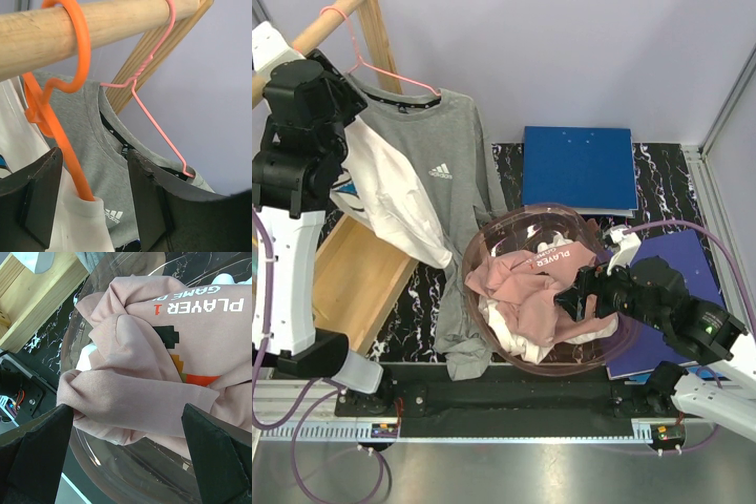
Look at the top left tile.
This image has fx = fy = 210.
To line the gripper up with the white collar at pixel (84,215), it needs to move 0.9 cm left.
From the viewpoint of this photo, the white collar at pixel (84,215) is 16.8 cm away.
